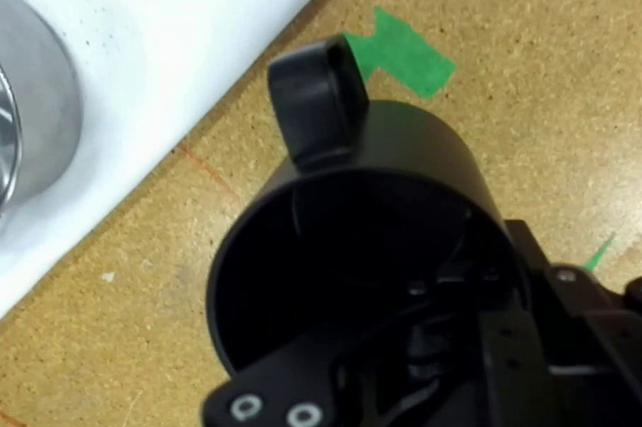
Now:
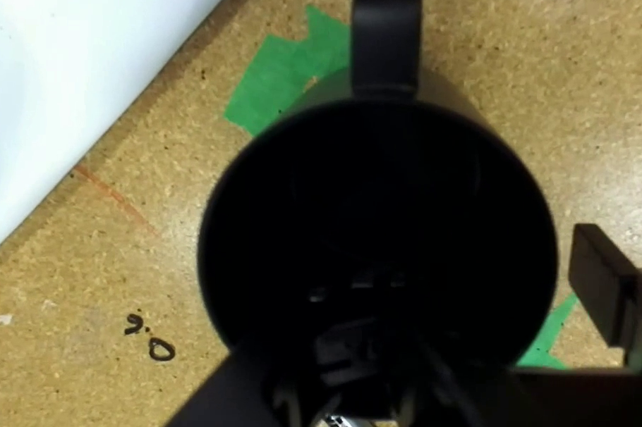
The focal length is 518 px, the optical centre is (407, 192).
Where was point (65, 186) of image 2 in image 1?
[167, 160]
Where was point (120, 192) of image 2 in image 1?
[213, 166]
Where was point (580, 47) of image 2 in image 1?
[601, 41]
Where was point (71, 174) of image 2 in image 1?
[173, 150]
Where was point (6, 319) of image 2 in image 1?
[109, 277]
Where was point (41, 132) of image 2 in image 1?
[152, 113]
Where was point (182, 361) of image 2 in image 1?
hidden
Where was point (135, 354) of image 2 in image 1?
hidden
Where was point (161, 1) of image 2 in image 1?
[257, 5]
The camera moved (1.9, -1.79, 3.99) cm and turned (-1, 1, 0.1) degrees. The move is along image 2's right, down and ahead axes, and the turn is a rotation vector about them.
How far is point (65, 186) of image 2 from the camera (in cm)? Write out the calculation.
Same point in image 1: (167, 160)
Lens distortion: small
With the camera's turn undone = (167, 160) rotated by (1, -1, -0.1) degrees = (156, 151)
Disparity in x = 156 - 65 = 91 px
Pixels from centre = 156 - 407 = -251 px
Depth = (focal length * move right - pixels from centre * move ahead) / disparity = (518 * 1.9 - (-251) * 3.99) / 91 = (984.2 - (-1001.49)) / 91 = 1985.69 / 91 = 21.8 cm
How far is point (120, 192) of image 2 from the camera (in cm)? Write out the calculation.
Same point in image 1: (213, 166)
Lens distortion: small
With the camera's turn undone = (213, 166) rotated by (1, -1, -0.1) degrees = (202, 157)
Disparity in x = 202 - 120 = 82 px
Pixels from centre = 202 - 407 = -205 px
Depth = (focal length * move right - pixels from centre * move ahead) / disparity = (518 * 1.9 - (-205) * 3.99) / 82 = (984.2 - (-817.95)) / 82 = 1802.15 / 82 = 22.0 cm
